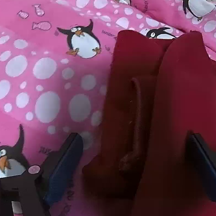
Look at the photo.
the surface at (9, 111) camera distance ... 4.2 inches.
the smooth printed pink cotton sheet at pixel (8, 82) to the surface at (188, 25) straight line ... 9.3 inches.
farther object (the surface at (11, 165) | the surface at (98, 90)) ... The surface at (98, 90).
